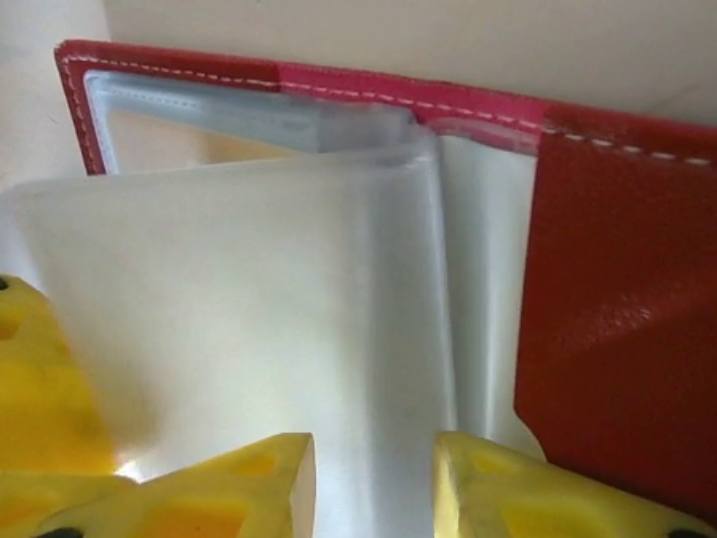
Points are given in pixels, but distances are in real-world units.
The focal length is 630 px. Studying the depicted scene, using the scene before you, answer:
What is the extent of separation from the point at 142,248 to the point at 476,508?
0.171 feet

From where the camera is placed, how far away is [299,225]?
7.9 cm

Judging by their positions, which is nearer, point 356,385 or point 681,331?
point 681,331

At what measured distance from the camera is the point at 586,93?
64mm

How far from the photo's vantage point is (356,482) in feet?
0.330

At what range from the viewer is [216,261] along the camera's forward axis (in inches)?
3.30

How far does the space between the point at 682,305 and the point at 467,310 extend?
0.088 ft

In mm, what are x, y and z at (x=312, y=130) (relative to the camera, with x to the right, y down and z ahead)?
(-6, -18, 81)

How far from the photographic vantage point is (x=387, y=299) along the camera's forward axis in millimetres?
83

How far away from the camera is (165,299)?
8.8cm

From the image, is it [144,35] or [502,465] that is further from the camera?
[144,35]

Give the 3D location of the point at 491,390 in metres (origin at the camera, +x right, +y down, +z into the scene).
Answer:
(0.018, 0.016, 0.083)

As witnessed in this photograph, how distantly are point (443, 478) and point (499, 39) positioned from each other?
55mm

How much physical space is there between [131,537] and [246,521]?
0.038 feet

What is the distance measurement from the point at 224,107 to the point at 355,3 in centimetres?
2.6

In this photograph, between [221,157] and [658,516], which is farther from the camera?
[221,157]

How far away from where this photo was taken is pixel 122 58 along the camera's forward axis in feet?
0.362

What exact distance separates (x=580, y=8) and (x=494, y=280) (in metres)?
0.031

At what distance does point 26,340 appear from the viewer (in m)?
0.101

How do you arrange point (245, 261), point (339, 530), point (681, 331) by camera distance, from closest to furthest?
1. point (681, 331)
2. point (245, 261)
3. point (339, 530)

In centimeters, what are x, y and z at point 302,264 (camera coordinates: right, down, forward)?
(-0.7, -0.1, 8.2)

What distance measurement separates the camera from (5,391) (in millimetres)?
97

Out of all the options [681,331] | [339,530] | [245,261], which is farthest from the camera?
[339,530]
